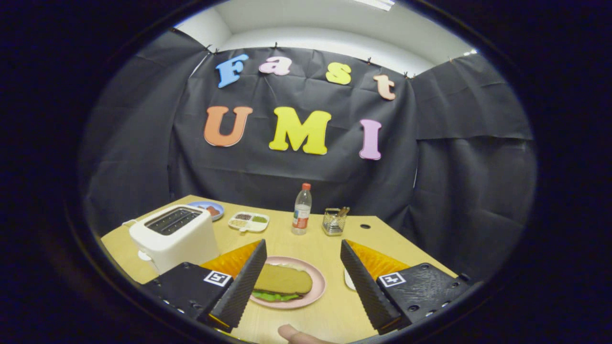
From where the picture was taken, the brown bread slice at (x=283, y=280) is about 0.27 m away.
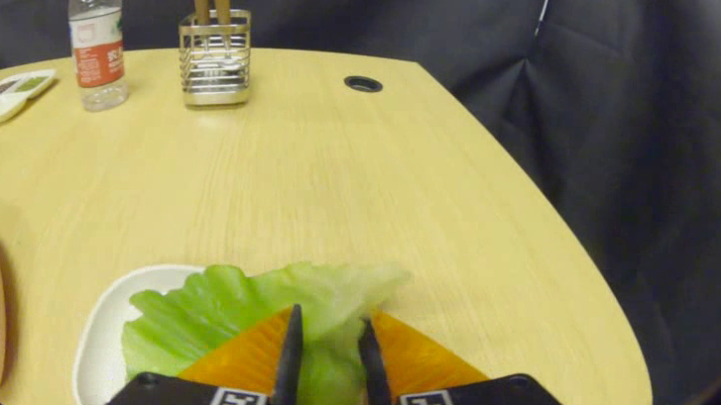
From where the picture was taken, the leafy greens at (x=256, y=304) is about 0.15 m away.
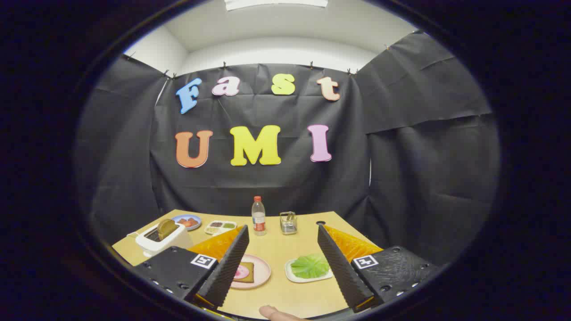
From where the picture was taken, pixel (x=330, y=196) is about 1.05 m away.
